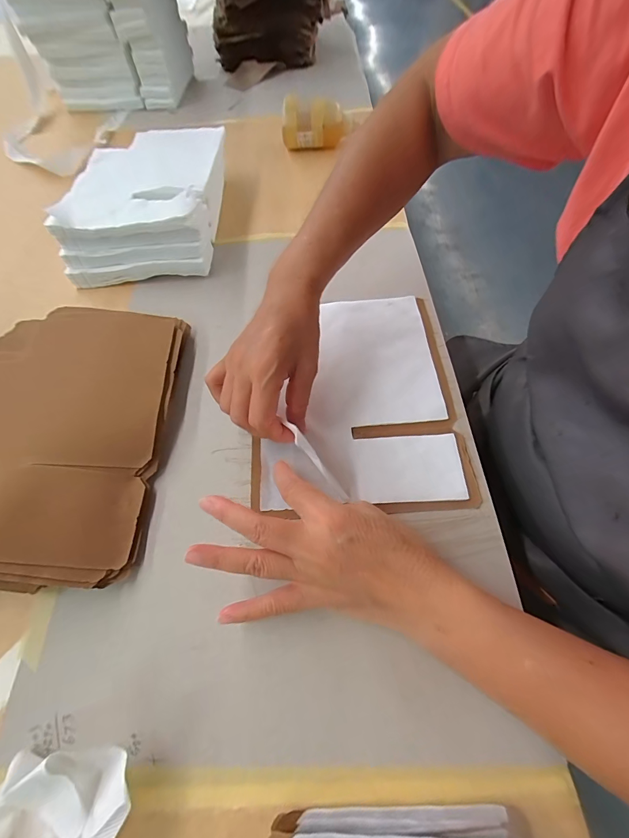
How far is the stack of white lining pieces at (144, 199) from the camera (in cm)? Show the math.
Edges: (47, 210), (220, 210)
True size: about 24.2 cm
Apparent size = 220 - 47 = 173 px
Focal length: about 350 px
Distance = focal length * true size / apparent size = 350 * 24.2 / 173 = 49.0 cm
